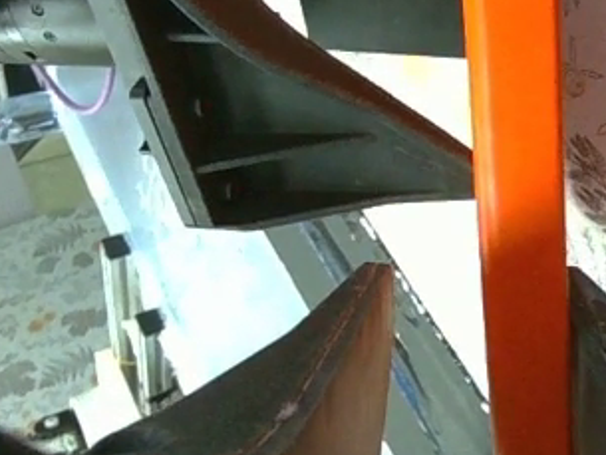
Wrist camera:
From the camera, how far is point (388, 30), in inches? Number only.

11.5

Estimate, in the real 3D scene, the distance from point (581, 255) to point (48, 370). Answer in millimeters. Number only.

2205

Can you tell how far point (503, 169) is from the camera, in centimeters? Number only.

11.1

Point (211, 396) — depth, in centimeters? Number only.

9.6

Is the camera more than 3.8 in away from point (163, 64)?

yes

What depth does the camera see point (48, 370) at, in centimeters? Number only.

234.5

